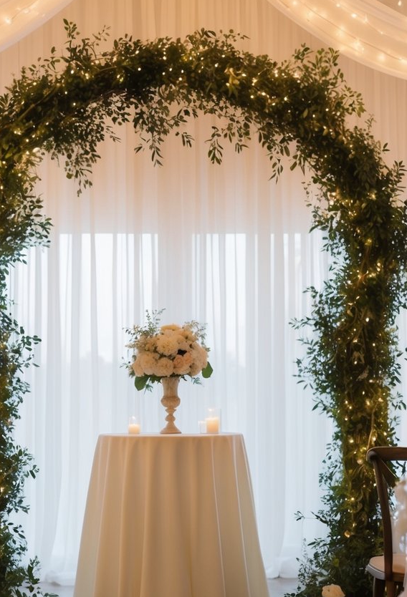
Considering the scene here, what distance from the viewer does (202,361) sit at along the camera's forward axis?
206 inches

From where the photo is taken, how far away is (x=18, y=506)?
15.7ft

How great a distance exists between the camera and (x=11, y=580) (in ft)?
15.5

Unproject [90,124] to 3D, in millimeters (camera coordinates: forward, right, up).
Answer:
(5050, -620, 958)

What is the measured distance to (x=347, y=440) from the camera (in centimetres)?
487

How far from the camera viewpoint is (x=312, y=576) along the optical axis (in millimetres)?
4823

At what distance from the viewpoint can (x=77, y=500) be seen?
6.66m

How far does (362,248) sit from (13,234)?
184 centimetres

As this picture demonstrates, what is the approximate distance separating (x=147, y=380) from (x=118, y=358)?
1.54m

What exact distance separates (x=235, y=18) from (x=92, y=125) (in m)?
2.49

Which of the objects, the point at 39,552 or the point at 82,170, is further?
the point at 39,552

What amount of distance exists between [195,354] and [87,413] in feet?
6.03

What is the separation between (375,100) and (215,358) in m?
2.33

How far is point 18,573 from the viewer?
476cm

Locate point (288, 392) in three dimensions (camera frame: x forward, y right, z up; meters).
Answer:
(6.90, 0.63, -0.70)

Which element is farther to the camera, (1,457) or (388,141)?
(388,141)

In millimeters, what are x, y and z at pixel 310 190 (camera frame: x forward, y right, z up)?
(7008, 808, 815)

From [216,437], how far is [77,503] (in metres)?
2.06

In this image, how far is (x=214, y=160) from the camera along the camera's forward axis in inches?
199

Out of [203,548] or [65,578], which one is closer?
[203,548]

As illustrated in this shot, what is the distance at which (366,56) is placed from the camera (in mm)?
4989
